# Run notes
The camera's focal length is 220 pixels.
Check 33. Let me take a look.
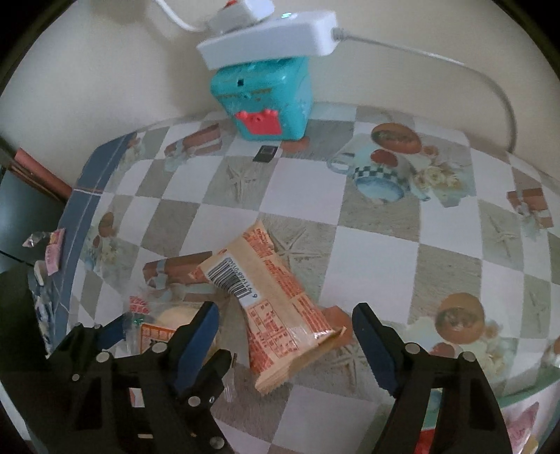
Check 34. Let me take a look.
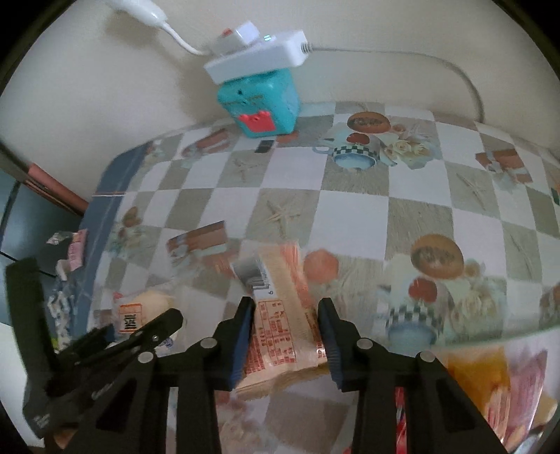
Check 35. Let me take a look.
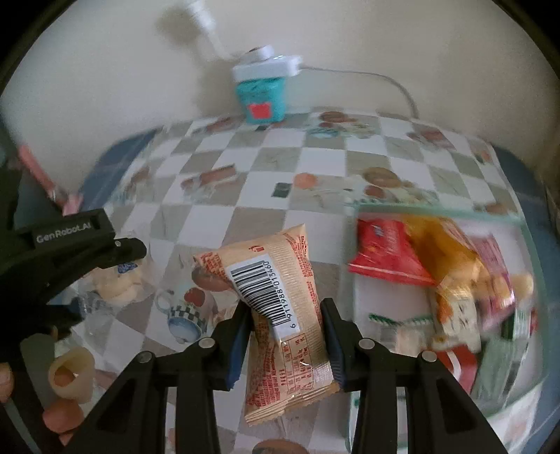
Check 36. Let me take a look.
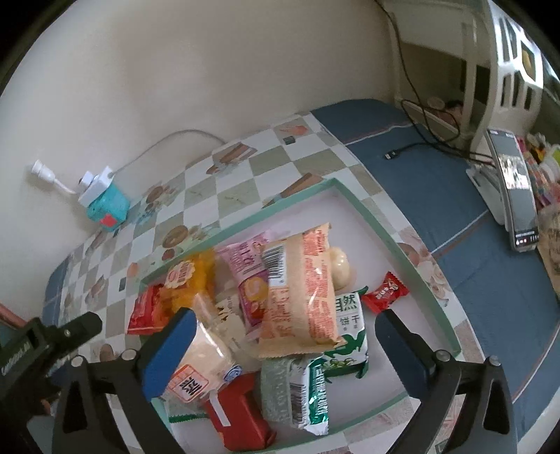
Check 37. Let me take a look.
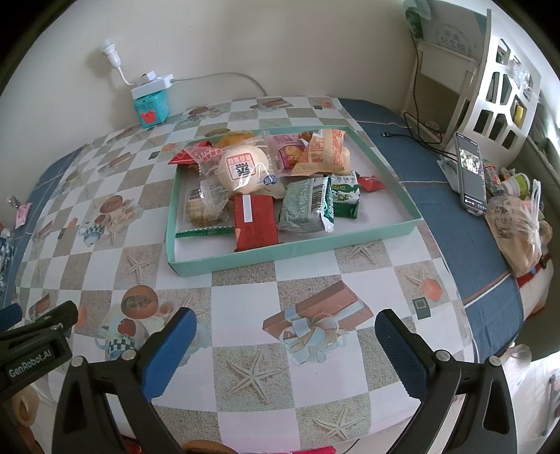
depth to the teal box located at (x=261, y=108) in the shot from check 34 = 205 millimetres
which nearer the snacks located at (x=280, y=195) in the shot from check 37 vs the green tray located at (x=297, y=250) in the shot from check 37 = The green tray
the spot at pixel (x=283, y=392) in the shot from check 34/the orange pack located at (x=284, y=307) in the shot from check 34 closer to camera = The orange pack located at (x=284, y=307) in the shot from check 34
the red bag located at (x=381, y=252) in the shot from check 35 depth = 160 millimetres
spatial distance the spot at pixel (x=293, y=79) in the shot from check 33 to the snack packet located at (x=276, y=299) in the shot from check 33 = 165 millimetres
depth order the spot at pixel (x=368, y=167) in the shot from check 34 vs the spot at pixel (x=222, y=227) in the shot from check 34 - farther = The spot at pixel (x=222, y=227) in the shot from check 34
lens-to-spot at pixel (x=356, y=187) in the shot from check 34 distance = 193 millimetres
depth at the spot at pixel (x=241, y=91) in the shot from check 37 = 467 millimetres
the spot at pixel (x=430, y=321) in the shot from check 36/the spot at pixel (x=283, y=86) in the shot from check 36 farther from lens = The spot at pixel (x=283, y=86) in the shot from check 36
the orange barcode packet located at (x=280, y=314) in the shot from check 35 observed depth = 88 millimetres
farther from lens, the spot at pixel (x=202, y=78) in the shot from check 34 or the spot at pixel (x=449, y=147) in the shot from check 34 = The spot at pixel (x=202, y=78) in the shot from check 34
